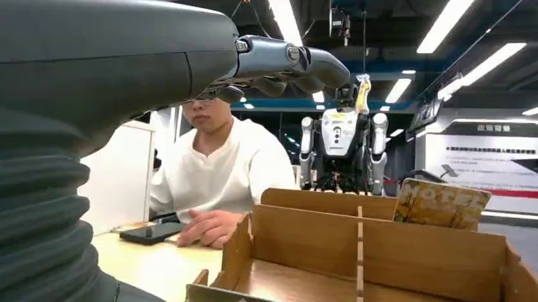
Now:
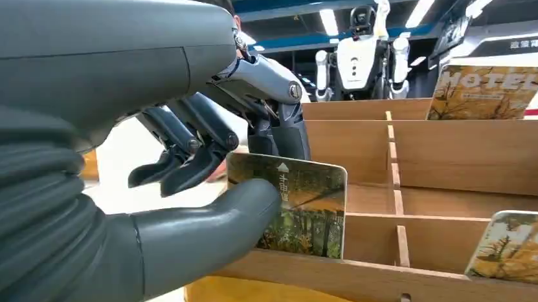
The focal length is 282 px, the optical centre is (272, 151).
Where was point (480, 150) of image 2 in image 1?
[439, 255]
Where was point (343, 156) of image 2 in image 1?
[316, 246]
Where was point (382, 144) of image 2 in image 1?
[352, 239]
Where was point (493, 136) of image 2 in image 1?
[449, 243]
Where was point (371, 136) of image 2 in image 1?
[343, 230]
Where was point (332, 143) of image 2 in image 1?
[307, 232]
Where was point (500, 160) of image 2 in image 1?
[456, 267]
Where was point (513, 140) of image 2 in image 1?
[467, 249]
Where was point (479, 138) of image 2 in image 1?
[438, 243]
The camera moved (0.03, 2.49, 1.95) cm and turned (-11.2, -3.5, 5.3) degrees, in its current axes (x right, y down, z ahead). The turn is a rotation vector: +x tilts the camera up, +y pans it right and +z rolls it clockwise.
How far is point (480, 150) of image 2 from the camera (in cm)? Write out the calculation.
In image 1: (439, 255)
Lens distortion: small
Corrected for the turn = (439, 255) rotated by (11.2, 3.5, -5.3) degrees = (461, 183)
Disparity in y = 183 - 150 = 33 px
Pixels from centre = 183 - 151 = 32 px
Depth = (focal length * move down - pixels from centre * move ahead) / disparity = (282 * 2.49 - 32 * 1.95) / 33 = (702.18 - 62.4) / 33 = 639.78 / 33 = 19.4 cm
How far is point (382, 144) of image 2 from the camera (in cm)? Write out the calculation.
In image 1: (352, 239)
Lens distortion: small
Corrected for the turn = (352, 239) rotated by (11.2, 3.5, -5.3) degrees = (373, 174)
Disparity in y = 174 - 144 = 30 px
Pixels from centre = 174 - 151 = 23 px
Depth = (focal length * move down - pixels from centre * move ahead) / disparity = (282 * 2.49 - 23 * 1.95) / 30 = (702.18 - 44.85) / 30 = 657.33 / 30 = 21.9 cm
